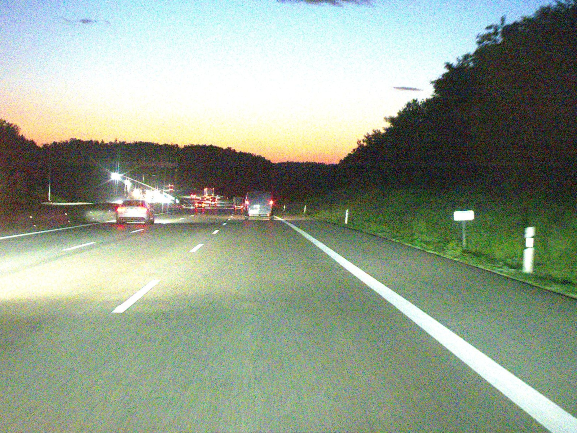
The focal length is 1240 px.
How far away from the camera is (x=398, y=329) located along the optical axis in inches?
574

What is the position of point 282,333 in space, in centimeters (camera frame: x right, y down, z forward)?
(-7, 130, 1375)

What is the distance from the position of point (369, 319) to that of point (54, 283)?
7.21m

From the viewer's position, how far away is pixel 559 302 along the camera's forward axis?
18.8m

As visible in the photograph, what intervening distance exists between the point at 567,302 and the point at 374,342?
254 inches

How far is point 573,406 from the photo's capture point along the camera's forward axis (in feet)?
30.5

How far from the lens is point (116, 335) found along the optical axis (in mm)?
13519

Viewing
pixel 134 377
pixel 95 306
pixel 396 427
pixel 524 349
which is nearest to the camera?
pixel 396 427

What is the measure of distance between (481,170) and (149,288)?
5049cm

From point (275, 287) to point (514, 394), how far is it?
1115 centimetres

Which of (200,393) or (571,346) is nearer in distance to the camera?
(200,393)

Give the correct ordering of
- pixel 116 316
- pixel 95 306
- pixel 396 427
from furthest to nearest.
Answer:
1. pixel 95 306
2. pixel 116 316
3. pixel 396 427

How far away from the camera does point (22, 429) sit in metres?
8.05

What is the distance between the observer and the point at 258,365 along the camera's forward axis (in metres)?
11.3

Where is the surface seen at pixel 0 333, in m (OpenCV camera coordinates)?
(-3.15, 1.27, 13.49)

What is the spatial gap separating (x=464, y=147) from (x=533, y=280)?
155ft

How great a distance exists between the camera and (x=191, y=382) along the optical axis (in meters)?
10.1

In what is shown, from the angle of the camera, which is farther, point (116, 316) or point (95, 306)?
point (95, 306)

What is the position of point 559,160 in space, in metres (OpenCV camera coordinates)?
(9.51, -1.96, 43.49)

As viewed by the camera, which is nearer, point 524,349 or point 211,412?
point 211,412

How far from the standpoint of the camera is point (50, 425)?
8.22m

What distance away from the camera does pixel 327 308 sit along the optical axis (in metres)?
17.1

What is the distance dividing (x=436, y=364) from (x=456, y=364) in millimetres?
199
